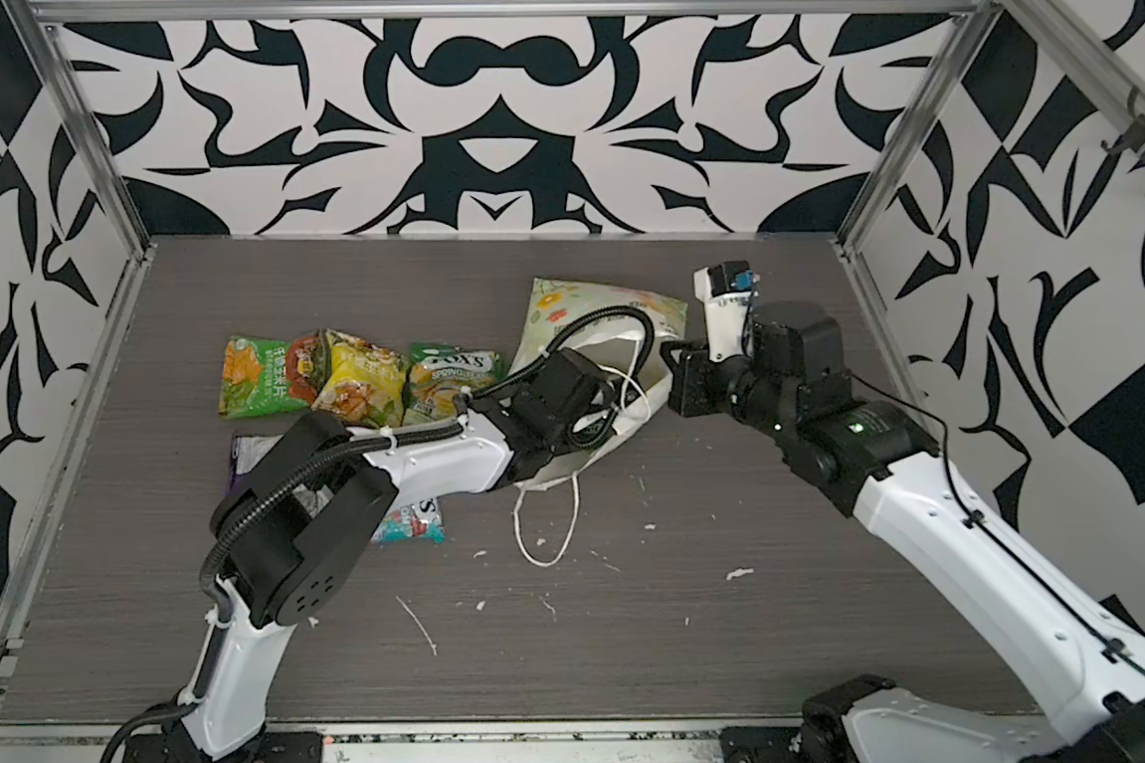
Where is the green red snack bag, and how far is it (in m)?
(261, 377), 1.021 m
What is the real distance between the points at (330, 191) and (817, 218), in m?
0.801
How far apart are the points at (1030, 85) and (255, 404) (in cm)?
103.0
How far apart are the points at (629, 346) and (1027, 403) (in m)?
0.512
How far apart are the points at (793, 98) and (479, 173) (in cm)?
47.0
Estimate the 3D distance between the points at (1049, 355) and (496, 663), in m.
0.722
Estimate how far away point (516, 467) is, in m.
0.698
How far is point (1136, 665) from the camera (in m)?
0.420
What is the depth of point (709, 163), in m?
1.194
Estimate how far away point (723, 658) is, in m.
0.828
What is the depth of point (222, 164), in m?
1.161
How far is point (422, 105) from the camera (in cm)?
109.5
